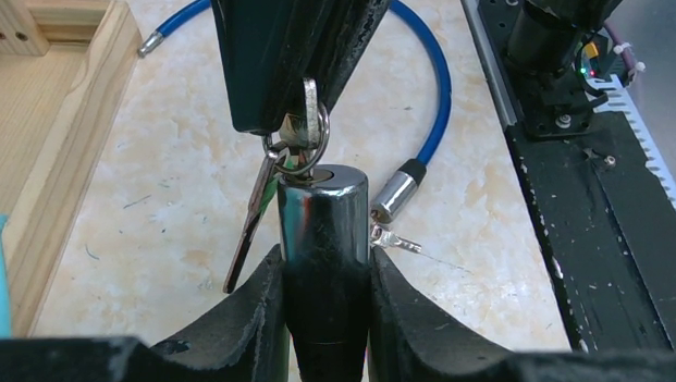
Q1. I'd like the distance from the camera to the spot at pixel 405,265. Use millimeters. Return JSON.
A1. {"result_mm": 372}

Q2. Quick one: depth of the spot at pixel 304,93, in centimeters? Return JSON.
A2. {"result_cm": 9.6}

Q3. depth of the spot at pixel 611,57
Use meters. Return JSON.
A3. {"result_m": 0.488}

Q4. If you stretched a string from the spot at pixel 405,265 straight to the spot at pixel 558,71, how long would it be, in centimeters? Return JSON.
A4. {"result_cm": 24.8}

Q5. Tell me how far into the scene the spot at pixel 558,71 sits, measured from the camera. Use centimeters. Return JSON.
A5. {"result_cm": 45.3}

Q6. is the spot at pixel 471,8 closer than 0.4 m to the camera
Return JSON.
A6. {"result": false}

